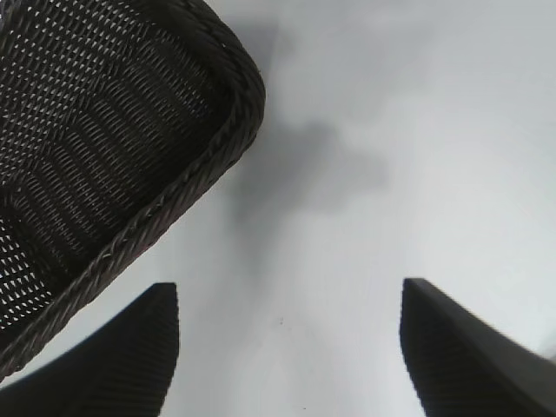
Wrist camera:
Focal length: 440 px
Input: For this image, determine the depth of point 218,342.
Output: I'd say 0.322 m.
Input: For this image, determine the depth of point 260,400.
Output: I'd say 0.309 m.
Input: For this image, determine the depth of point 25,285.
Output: I'd say 0.366 m.
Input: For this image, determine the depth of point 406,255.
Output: I'd say 0.293 m.
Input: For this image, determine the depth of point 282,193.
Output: I'd say 0.321 m.
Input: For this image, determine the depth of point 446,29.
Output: I'd say 0.302 m.
